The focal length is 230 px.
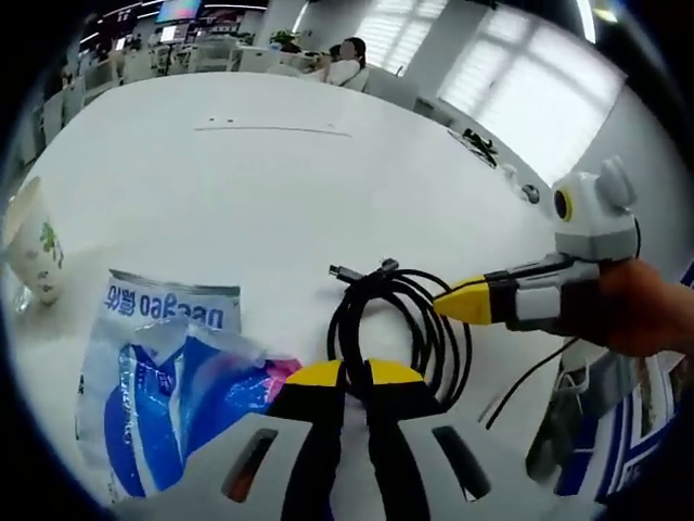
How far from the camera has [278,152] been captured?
0.270 meters

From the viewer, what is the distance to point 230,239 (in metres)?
0.166

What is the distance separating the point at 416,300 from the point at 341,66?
224.4cm

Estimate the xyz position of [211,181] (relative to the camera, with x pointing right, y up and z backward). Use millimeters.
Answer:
(-147, 80, -194)

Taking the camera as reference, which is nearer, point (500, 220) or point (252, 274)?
point (252, 274)

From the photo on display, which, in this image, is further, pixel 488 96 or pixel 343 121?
pixel 488 96

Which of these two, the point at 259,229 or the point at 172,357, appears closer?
the point at 172,357

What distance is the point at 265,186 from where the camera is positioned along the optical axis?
0.219m

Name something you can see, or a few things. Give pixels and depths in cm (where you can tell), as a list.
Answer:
- paper cup [27,240]
- thin strip [271,129]: 30.7 cm
- coiled black cable [399,318]
- white table [249,185]: 21.2 cm
- person [345,67]: 153.7 cm

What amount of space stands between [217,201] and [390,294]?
0.177 m

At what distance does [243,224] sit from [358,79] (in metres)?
2.173

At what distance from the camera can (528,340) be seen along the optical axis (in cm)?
24.4

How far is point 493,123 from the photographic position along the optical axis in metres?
1.761

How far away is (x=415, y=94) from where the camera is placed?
1.471 m

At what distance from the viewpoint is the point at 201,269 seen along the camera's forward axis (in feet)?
0.460

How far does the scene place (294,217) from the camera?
20.8cm

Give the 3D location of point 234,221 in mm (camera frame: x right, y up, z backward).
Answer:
(-103, 32, -178)

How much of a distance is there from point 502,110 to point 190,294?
2.716 meters
